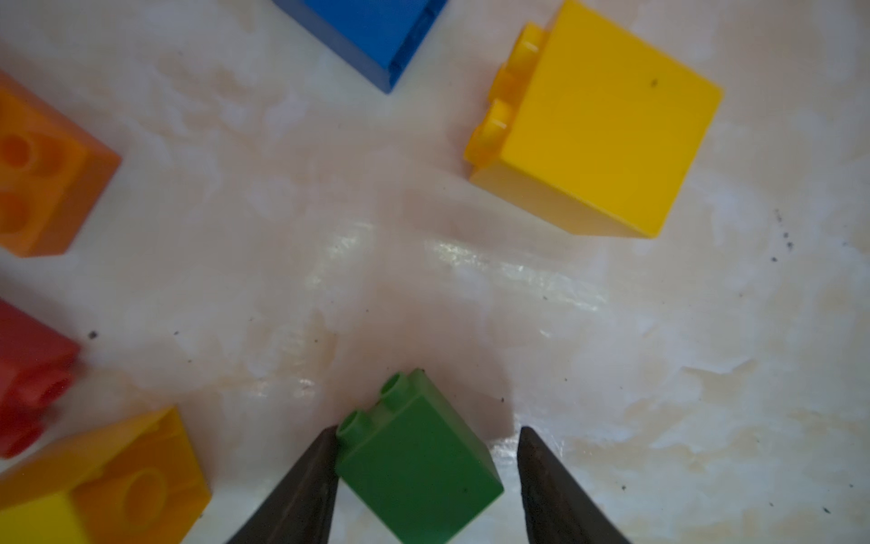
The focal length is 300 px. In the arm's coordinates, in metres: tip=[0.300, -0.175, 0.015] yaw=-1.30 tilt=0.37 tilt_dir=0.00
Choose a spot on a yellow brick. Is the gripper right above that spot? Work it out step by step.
Yellow brick: at (587, 138)
Spot straight below the gripper: (429, 438)
Error right in the image ≈ 0.030 m
Error up in the image ≈ 0.078 m
Image right, in the arm's axes = (cos(yaw), sin(yaw)) = (cos(-1.30), sin(-1.30)) = (0.267, -0.964)
Image up, in the arm's axes = (-sin(yaw), cos(yaw)) = (0.964, 0.267)
Move = error right × image right + error up × image up = 0.030 × (0.267, -0.964) + 0.078 × (0.964, 0.267) = (0.083, -0.008) m
Goal = tip + move = (0.300, -0.175) + (0.083, -0.008) = (0.383, -0.183) m
Distance to move = √(0.083² + (-0.008)²) = 0.083 m
Lined up (within 0.02 m)? 0.083 ≥ 0.02, so no
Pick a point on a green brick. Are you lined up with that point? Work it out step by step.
Green brick: at (415, 463)
Spot straight below the gripper: (429, 438)
Error right in the image ≈ -0.005 m
Error up in the image ≈ 0.000 m
Image right, in the arm's axes = (cos(yaw), sin(yaw)) = (cos(-1.30), sin(-1.30)) = (0.267, -0.964)
Image up, in the arm's axes = (-sin(yaw), cos(yaw)) = (0.964, 0.267)
Move = error right × image right + error up × image up = -0.005 × (0.267, -0.964) + 0.000 × (0.964, 0.267) = (-0.001, 0.005) m
Goal = tip + move = (0.300, -0.175) + (-0.001, 0.005) = (0.299, -0.170) m
Distance to move = √((-0.001)² + 0.005²) = 0.005 m
Lined up (within 0.02 m)? 0.005 < 0.02, so yes
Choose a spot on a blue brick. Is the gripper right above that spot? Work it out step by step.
Blue brick: at (373, 31)
Spot straight below the gripper: (429, 438)
Error right in the image ≈ -0.014 m
Error up in the image ≈ 0.103 m
Image right, in the arm's axes = (cos(yaw), sin(yaw)) = (cos(-1.30), sin(-1.30)) = (0.267, -0.964)
Image up, in the arm's axes = (-sin(yaw), cos(yaw)) = (0.964, 0.267)
Move = error right × image right + error up × image up = -0.014 × (0.267, -0.964) + 0.103 × (0.964, 0.267) = (0.096, 0.041) m
Goal = tip + move = (0.300, -0.175) + (0.096, 0.041) = (0.396, -0.134) m
Distance to move = √(0.096² + 0.041²) = 0.104 m
Lined up (within 0.02 m)? 0.104 ≥ 0.02, so no
